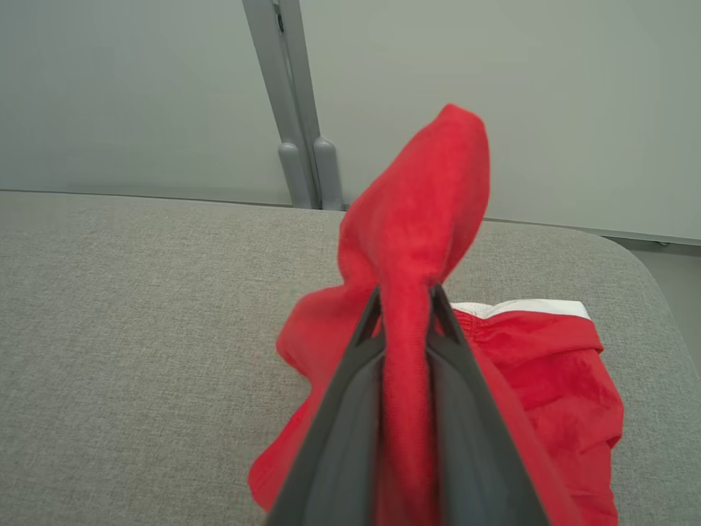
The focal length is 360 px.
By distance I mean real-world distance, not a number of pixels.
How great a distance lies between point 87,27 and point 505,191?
0.669m

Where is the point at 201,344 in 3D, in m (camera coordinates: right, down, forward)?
(-0.114, 0.063, 0.292)

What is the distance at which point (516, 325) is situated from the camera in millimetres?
247

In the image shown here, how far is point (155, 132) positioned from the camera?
623 mm

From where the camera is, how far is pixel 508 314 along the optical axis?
25.2cm

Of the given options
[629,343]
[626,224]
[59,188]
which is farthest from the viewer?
[59,188]

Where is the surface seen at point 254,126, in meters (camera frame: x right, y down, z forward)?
(-0.149, -0.216, 0.582)

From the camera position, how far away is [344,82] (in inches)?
20.58

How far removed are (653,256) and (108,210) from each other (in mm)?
965

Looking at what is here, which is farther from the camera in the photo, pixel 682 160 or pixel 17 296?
pixel 682 160

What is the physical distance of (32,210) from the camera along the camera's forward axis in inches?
15.25

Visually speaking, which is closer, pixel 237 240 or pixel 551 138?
pixel 237 240

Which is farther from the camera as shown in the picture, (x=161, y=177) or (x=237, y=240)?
(x=161, y=177)

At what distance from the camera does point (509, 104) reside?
50.2 centimetres

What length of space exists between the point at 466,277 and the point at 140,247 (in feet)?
0.991

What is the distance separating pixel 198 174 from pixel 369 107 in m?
0.342

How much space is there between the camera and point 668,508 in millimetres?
220

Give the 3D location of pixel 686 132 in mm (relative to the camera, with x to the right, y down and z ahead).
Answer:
(508, -199, 474)

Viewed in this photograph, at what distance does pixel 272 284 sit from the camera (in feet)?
1.061

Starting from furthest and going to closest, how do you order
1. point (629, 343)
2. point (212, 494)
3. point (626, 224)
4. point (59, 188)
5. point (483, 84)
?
point (59, 188) > point (626, 224) > point (483, 84) > point (629, 343) > point (212, 494)

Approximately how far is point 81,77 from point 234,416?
0.577m

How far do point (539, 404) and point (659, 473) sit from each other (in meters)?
0.118

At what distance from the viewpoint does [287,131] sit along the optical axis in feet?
1.950
